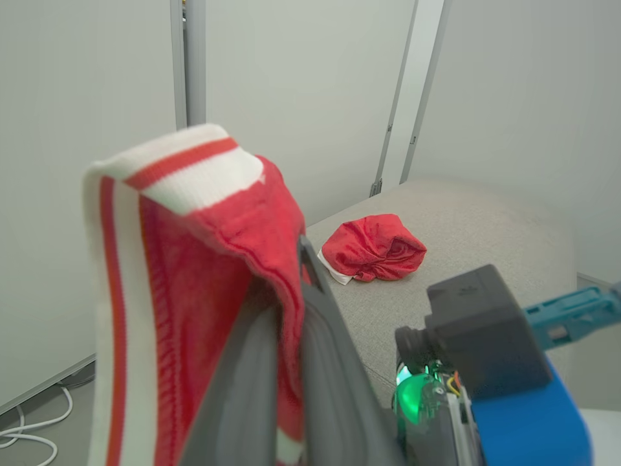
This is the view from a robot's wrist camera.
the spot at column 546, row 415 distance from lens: 9.2 centimetres.
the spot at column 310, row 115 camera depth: 97.3 centimetres.
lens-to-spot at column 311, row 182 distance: 111.9 centimetres.
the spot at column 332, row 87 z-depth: 100.3 centimetres.
